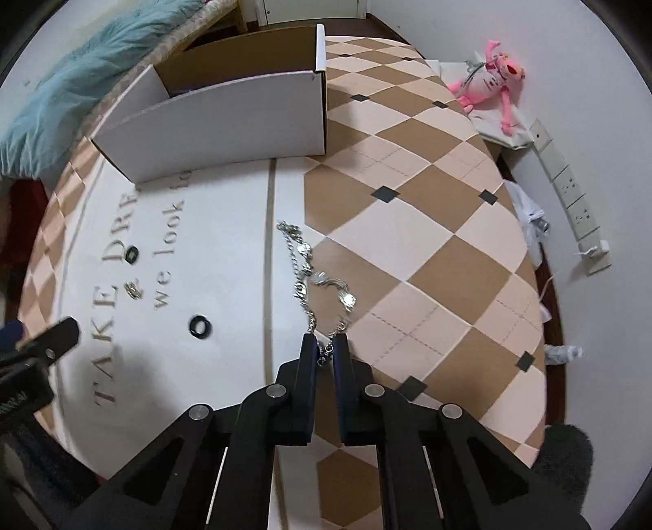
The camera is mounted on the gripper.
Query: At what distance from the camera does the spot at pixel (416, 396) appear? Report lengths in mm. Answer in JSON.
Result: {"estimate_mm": 120}
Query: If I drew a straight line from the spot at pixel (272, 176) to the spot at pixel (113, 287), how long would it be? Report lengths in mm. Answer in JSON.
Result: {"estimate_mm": 150}
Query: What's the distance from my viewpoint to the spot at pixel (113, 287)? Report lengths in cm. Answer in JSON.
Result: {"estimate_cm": 14.2}
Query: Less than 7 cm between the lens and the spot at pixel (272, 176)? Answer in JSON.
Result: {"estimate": false}
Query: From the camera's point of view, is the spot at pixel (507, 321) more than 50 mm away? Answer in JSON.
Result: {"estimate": true}
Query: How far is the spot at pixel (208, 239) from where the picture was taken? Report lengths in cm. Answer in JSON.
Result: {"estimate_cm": 15.1}
